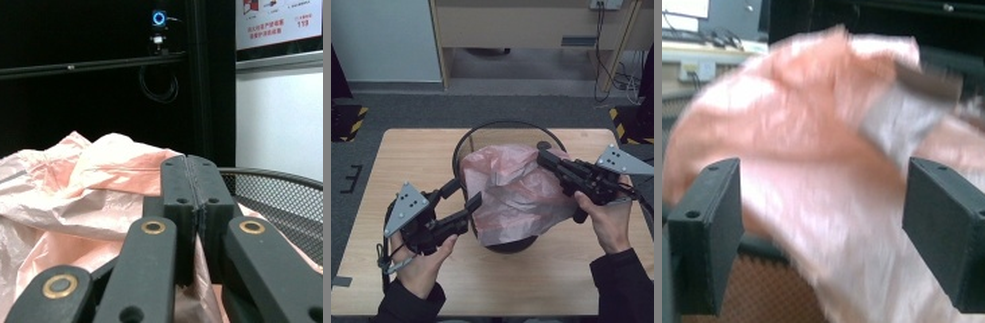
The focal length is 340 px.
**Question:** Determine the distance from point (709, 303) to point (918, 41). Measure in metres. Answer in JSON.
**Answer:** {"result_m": 1.38}

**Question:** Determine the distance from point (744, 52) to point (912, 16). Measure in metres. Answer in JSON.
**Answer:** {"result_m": 0.83}

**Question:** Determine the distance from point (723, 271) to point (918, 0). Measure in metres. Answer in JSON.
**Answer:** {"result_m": 1.37}

